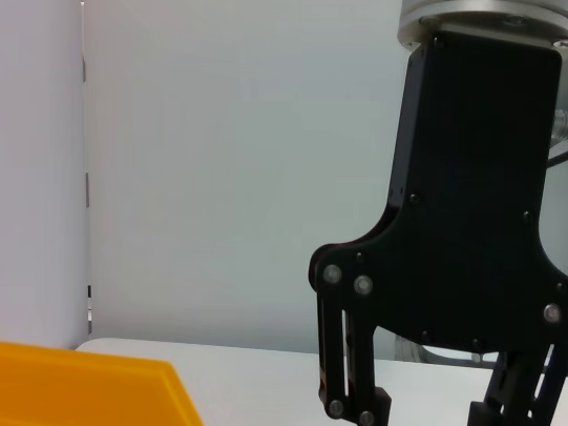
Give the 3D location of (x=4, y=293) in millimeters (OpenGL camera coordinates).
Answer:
(-278, -81, -647)

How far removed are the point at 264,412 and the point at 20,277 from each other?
28.8cm

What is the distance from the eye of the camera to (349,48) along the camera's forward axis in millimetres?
753

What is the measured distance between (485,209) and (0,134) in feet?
1.811

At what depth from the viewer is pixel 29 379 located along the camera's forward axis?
485 millimetres

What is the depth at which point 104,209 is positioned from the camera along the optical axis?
82.6 cm

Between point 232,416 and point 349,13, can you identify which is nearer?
point 232,416

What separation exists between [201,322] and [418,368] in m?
0.283

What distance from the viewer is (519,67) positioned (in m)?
0.180

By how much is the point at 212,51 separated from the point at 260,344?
37.3cm

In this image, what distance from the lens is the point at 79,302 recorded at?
822 mm

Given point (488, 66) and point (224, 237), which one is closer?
point (488, 66)

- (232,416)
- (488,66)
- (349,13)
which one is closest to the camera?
(488,66)

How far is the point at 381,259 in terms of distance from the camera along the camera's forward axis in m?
0.186

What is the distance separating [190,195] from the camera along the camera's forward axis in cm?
80.8

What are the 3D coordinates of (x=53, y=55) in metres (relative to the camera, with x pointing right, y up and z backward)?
(-0.254, 0.174, -0.719)

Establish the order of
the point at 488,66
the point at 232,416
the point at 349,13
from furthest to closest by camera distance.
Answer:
the point at 349,13, the point at 232,416, the point at 488,66

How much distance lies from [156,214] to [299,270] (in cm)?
19.5

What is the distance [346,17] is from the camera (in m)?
0.747

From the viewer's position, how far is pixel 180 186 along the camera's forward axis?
80.8 centimetres

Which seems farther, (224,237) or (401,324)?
(224,237)

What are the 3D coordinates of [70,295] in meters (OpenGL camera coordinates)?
(-0.262, -0.101, -0.796)

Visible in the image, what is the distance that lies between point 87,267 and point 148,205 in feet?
0.387
